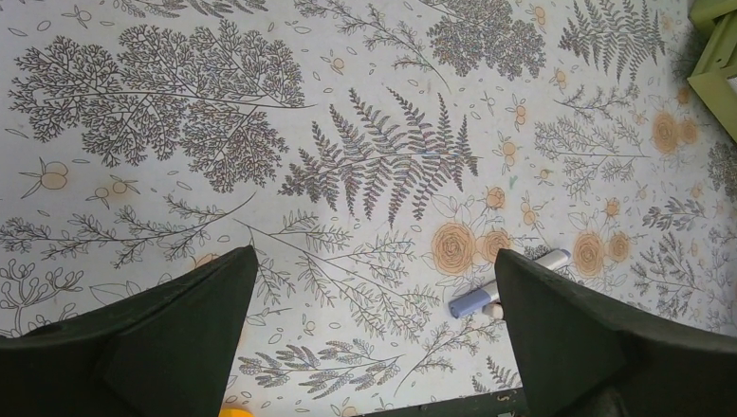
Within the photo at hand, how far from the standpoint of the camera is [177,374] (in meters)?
0.09

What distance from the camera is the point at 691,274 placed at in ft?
1.38

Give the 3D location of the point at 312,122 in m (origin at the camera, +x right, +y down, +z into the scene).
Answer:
(-0.037, -0.058, 0.275)

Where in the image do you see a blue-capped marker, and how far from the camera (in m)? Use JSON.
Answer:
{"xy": [470, 302], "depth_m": 0.303}

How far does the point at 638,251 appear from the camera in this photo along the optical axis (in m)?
0.39

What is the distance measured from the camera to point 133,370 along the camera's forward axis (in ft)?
0.25

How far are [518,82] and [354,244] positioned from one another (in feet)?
0.66

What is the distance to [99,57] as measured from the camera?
9.08 inches

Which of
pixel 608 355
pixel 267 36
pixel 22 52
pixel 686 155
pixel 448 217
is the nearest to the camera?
pixel 608 355

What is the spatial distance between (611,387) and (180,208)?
231mm

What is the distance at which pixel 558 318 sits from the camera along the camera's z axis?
0.10 m

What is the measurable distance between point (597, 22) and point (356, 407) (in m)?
0.41

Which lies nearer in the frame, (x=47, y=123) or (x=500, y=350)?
(x=47, y=123)

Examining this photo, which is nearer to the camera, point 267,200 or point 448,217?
point 267,200

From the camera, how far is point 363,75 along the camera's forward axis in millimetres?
290

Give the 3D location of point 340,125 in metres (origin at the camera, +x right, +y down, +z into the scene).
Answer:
(-0.019, -0.057, 0.282)

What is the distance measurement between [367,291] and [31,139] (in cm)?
21.1

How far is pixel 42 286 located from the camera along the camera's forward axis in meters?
0.22
